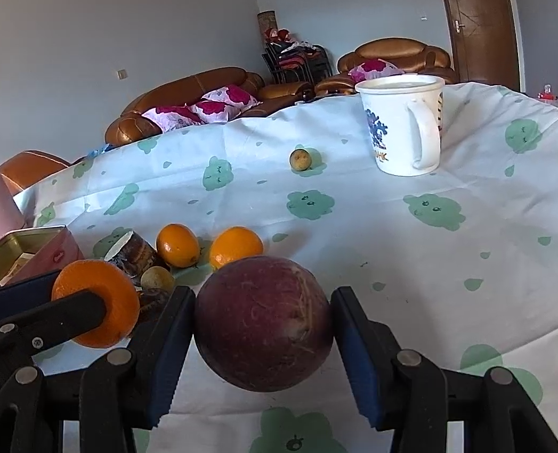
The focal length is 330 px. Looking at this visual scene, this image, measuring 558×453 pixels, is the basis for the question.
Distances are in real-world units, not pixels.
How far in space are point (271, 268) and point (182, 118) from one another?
2592 millimetres

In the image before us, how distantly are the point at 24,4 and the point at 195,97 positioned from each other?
1934mm

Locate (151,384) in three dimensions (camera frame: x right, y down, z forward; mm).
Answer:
(-31, 40, 70)

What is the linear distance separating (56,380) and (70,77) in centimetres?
299.3

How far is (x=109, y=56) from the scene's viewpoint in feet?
7.944

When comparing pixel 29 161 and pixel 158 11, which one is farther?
pixel 158 11

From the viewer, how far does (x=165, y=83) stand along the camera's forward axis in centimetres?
300.8

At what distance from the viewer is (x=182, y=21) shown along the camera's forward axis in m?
3.019

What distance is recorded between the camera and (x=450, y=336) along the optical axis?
15.2cm

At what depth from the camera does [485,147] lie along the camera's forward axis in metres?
0.301

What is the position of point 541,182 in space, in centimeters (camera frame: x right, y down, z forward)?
(23.3, -3.5, 21.8)

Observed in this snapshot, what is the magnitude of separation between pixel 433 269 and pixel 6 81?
288.1 cm

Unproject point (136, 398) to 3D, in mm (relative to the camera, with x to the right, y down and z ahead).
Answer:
(-34, 42, 66)

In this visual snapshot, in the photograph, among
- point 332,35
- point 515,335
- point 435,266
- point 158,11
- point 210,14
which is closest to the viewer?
point 515,335

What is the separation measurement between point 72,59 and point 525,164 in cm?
307.2

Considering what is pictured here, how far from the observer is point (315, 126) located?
42.3 cm

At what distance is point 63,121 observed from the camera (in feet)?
7.184

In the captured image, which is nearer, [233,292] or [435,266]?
[233,292]

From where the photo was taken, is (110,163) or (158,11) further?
(158,11)

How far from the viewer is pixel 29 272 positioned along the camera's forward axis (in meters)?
0.228

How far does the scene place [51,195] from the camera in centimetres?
47.1

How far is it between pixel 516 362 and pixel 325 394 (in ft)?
0.327

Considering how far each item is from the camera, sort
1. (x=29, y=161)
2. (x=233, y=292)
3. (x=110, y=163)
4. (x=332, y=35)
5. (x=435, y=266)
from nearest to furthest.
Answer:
(x=233, y=292), (x=435, y=266), (x=110, y=163), (x=29, y=161), (x=332, y=35)
